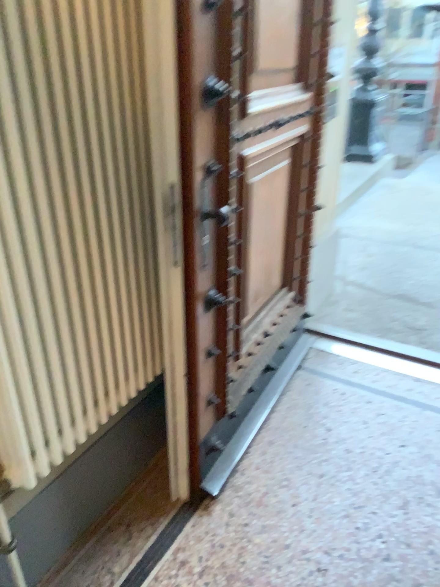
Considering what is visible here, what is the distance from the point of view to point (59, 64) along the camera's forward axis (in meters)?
1.05

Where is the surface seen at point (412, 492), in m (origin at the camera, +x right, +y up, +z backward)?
(0.71, -0.76, -1.79)

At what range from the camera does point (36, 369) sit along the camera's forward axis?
3.85 feet

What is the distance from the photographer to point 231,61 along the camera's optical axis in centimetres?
120

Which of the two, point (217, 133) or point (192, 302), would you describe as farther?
point (192, 302)

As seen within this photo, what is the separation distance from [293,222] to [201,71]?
1.37 meters

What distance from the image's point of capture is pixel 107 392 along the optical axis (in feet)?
4.94

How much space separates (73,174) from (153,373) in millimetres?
848

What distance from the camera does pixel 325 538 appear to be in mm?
1606

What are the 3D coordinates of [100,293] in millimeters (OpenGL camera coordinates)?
(-332, -18, -1366)

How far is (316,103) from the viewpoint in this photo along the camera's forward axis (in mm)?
2594

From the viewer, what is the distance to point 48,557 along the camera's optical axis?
150 cm

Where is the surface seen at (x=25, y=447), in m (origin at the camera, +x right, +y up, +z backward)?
(-0.48, -0.40, -1.22)

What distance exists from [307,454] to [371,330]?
1145 millimetres

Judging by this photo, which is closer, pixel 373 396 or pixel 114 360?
pixel 114 360

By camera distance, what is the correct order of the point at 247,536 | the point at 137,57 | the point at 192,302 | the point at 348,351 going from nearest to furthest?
the point at 137,57 < the point at 192,302 < the point at 247,536 < the point at 348,351

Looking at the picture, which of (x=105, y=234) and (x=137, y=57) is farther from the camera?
(x=105, y=234)

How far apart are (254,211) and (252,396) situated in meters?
0.82

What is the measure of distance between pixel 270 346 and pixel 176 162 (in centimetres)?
129

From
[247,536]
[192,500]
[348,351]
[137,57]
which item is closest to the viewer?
[137,57]

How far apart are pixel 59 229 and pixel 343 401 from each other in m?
1.62

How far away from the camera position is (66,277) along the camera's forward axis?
1.20 metres

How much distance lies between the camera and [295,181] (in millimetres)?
2373
